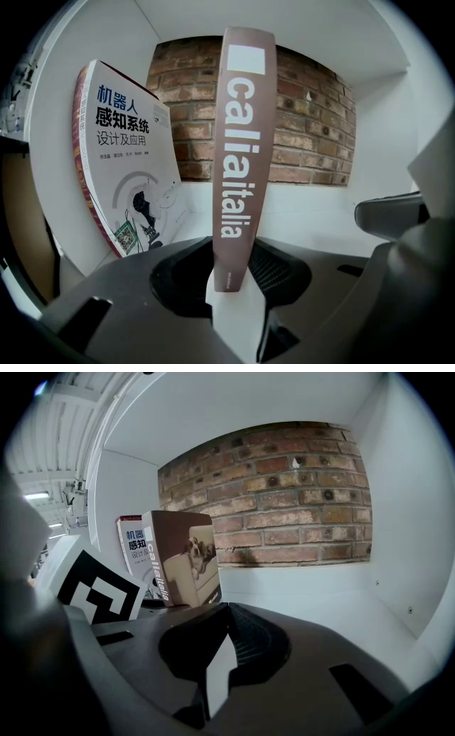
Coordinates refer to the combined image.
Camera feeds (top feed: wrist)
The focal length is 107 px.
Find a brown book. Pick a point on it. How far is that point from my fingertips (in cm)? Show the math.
Where the fingertips would meet: pixel (235, 232), depth ≈ 11.0 cm
Brown book: pixel (238, 164), depth ≈ 5.4 cm
Forward = object depth − fingertip depth = 5.4 − 11.0 = -5.6 cm
Right of the fingertips ≈ -0.3 cm
Down from the fingertips ≈ -6.3 cm
Total distance = √(forward² + right² + down²) = √((-5.6)² + (-0.3)² + (-6.3)²) = 8.4 cm
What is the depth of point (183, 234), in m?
0.195
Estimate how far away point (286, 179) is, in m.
0.344
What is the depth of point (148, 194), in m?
0.137
